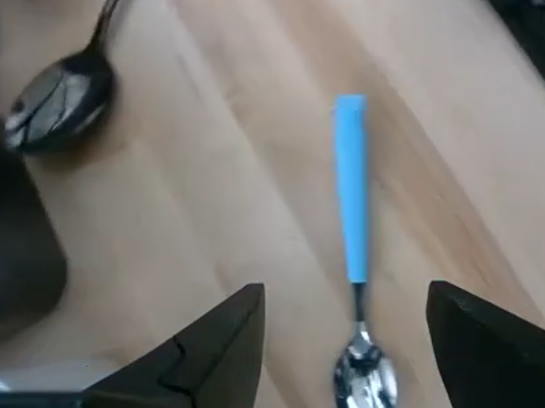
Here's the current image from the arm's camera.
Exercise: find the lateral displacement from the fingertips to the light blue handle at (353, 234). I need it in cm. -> right 1.1cm
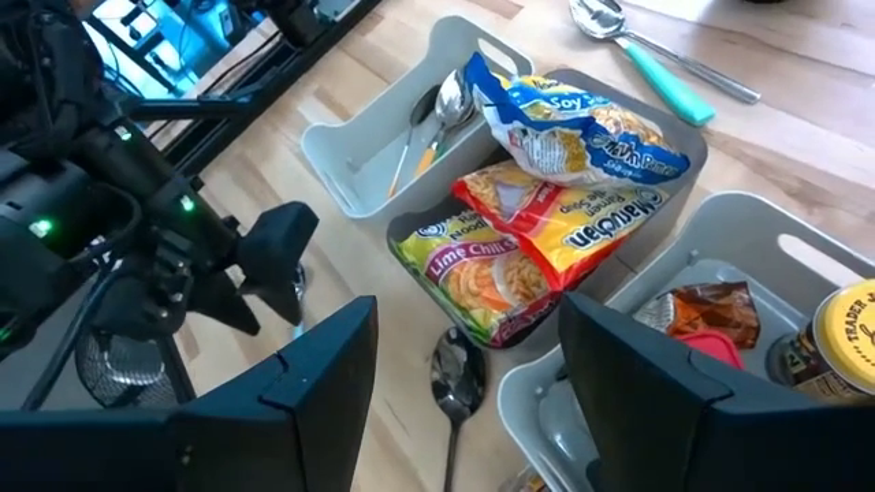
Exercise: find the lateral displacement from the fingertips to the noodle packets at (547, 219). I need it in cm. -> right 6.2cm
